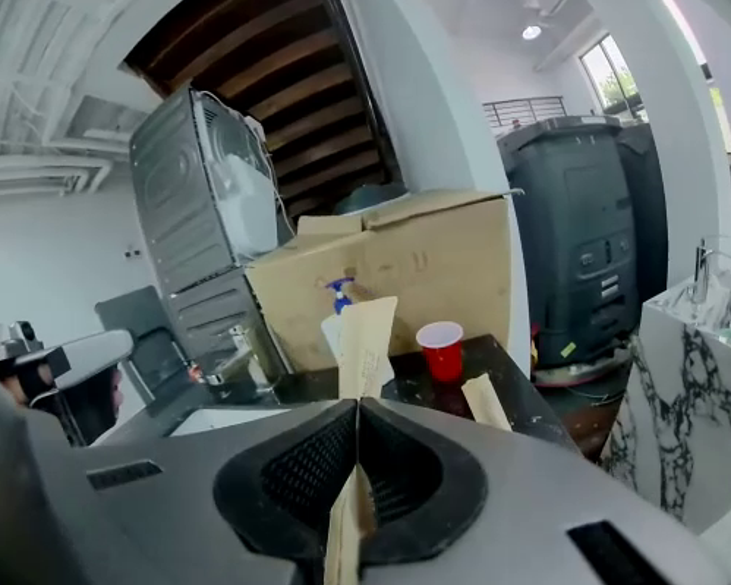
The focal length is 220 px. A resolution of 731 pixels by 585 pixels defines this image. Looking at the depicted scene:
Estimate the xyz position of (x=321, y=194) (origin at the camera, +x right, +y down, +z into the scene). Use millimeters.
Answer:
(-473, -1053, 2233)

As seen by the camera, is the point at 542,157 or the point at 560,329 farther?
the point at 560,329

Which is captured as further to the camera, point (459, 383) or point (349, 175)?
point (349, 175)

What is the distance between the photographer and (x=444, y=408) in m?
0.29

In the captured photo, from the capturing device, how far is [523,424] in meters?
0.21

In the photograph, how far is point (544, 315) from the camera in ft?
2.37

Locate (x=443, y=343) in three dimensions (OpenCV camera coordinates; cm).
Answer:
(11.5, 7.7, 31.5)

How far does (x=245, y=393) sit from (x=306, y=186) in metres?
2.06

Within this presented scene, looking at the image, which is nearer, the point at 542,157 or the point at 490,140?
the point at 490,140

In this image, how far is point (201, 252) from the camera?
731 millimetres

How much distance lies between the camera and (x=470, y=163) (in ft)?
1.65

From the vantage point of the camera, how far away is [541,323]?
0.74m

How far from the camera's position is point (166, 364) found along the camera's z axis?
159.7 cm

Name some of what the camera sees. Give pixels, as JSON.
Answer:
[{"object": "long flat tan paper packet", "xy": [365, 337]}]

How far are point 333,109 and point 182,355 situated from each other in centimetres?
261.4

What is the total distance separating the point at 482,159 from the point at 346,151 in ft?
5.50

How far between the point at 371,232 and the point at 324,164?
78.51 inches

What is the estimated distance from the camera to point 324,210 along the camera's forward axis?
90.32 inches
